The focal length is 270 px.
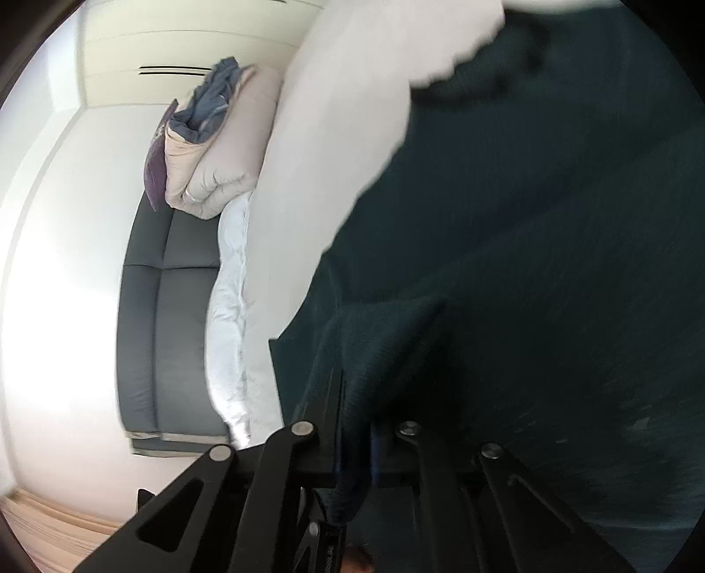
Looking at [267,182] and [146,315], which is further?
[146,315]

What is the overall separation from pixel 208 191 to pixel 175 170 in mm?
182

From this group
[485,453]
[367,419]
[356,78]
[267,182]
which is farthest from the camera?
[267,182]

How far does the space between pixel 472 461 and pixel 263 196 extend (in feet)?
2.560

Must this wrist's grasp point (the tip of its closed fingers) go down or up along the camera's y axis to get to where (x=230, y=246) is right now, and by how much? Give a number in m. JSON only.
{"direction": "up", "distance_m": 0.277}

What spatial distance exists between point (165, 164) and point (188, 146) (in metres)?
0.190

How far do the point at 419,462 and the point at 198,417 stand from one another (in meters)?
1.420

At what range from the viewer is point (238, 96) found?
763 millimetres

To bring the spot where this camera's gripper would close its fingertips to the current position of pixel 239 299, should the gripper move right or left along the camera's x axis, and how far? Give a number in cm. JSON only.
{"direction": "left", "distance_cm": 41.7}

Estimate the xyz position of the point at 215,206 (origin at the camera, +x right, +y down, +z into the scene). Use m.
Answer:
(-0.648, -0.458, 1.087)

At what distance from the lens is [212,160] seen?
80.0cm

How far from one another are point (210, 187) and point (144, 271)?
2.039 feet

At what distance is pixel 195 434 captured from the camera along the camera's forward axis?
1.091 meters

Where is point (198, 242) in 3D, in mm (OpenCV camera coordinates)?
(-824, -331, 1240)

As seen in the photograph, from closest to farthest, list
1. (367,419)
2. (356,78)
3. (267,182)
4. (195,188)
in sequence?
(367,419), (356,78), (267,182), (195,188)

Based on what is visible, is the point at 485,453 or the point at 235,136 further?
the point at 235,136

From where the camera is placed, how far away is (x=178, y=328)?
114.9 centimetres

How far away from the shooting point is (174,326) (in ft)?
3.748

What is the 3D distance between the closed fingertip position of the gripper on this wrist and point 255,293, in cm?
59.9

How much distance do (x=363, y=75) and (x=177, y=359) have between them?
1.367 metres

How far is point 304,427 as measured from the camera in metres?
0.076

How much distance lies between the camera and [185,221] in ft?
3.967

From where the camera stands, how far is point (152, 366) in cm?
105.0

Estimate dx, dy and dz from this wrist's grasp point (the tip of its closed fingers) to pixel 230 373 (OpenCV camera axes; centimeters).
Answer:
(-44.4, 21.2, 74.7)

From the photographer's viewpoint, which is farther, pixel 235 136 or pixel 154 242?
pixel 154 242

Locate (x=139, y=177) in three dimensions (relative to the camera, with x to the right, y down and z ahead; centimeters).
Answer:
(-152.9, -90.5, 130.7)

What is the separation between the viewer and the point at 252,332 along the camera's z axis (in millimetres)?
691
